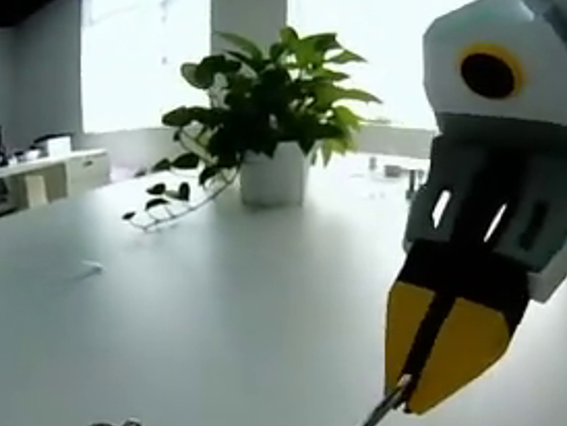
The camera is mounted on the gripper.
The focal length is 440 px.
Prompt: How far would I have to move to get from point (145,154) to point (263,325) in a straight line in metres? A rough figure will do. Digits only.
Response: 3.5

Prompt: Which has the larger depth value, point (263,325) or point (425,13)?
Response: point (425,13)

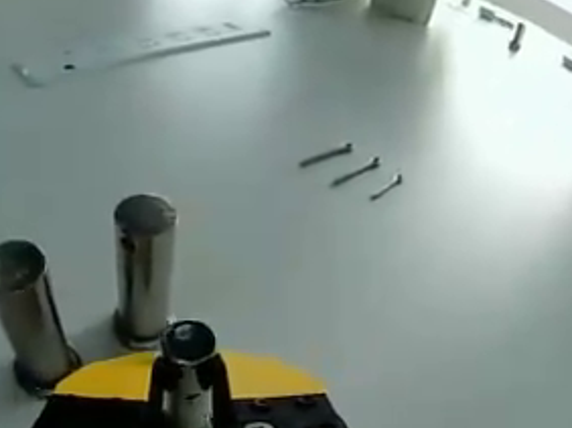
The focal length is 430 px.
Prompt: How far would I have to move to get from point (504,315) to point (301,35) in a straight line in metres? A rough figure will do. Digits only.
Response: 0.4

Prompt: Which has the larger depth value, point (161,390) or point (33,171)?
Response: point (33,171)

